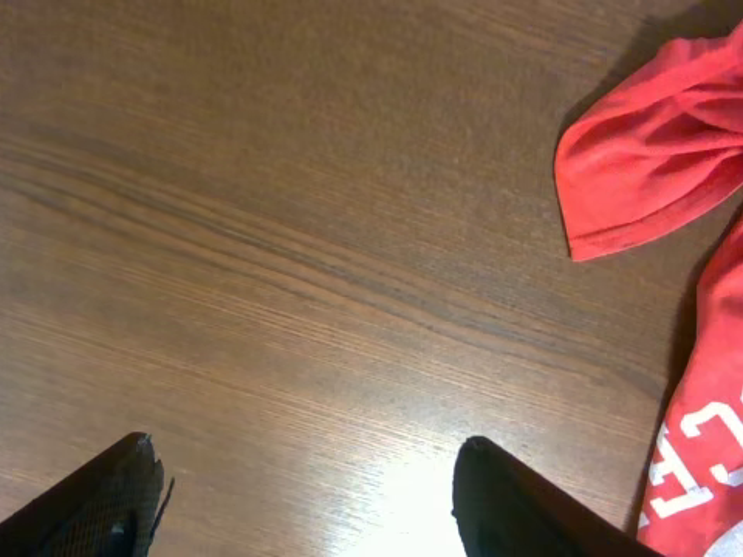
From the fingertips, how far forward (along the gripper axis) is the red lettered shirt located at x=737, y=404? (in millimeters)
171 millimeters

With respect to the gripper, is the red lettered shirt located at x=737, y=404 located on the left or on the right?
Right

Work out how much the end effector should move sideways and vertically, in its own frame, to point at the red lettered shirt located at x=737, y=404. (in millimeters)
259 millimeters right / 122 millimeters down

